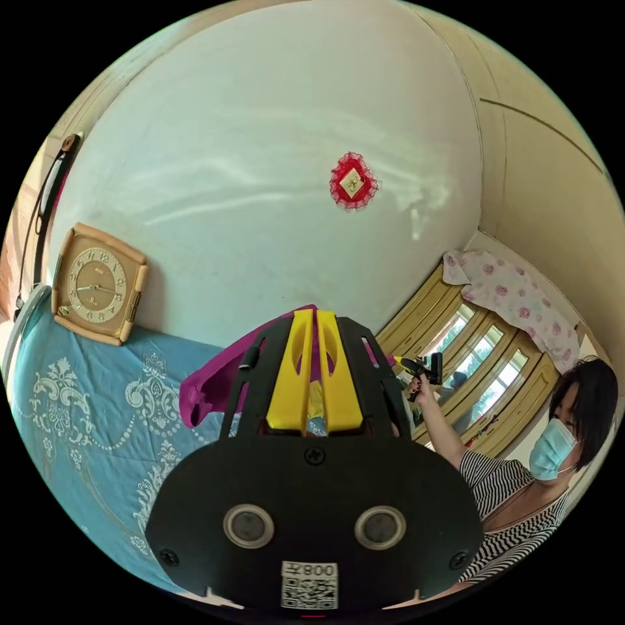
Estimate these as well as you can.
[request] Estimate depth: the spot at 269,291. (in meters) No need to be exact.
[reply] 1.18 m
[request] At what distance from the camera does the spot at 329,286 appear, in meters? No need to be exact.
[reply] 1.46 m
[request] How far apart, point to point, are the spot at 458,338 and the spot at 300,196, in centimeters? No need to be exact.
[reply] 243 cm
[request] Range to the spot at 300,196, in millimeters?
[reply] 868 mm
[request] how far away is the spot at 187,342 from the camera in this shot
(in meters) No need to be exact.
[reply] 1.02 m
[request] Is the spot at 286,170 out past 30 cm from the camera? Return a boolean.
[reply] True
